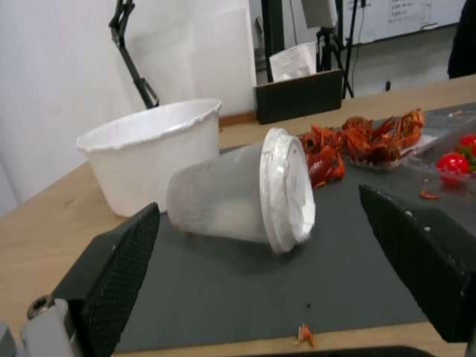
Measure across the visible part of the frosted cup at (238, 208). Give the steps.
Real size ~ 13.8 cm
Opposite edges: (189, 231), (308, 177)
Apparent size = sqrt((308 - 189)**2 + (231 - 177)**2) = 131 px
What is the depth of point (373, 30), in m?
2.288
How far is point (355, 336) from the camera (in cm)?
16.5
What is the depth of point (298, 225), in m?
0.221
